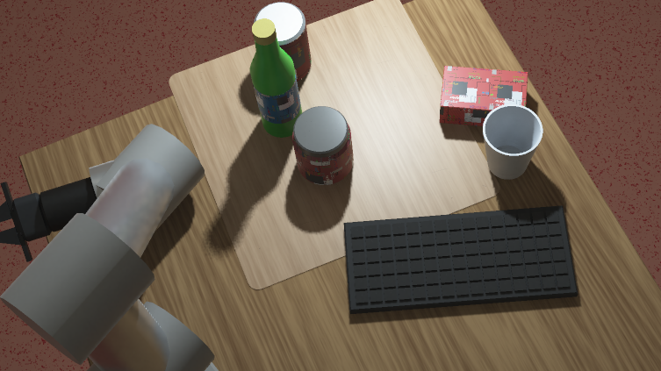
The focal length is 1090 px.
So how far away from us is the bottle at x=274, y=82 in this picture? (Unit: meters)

1.45 m.

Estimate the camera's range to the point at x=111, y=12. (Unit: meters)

2.82 m.

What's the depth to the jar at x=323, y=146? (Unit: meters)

1.46 m.

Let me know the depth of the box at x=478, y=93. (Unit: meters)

1.54 m.

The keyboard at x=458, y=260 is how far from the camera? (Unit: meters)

1.46 m.

